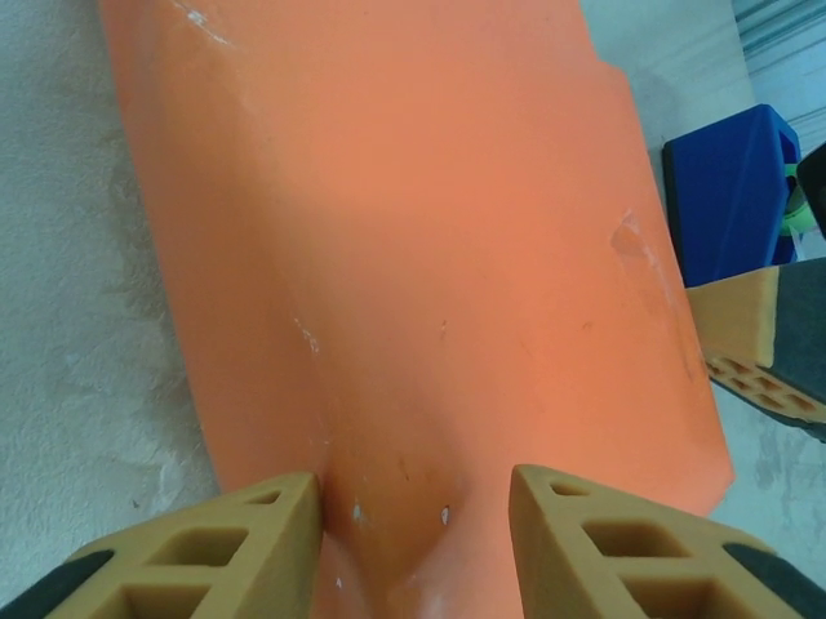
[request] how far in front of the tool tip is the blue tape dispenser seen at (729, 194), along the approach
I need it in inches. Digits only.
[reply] 10.0
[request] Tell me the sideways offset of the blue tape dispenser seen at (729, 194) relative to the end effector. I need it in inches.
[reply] right by 8.1
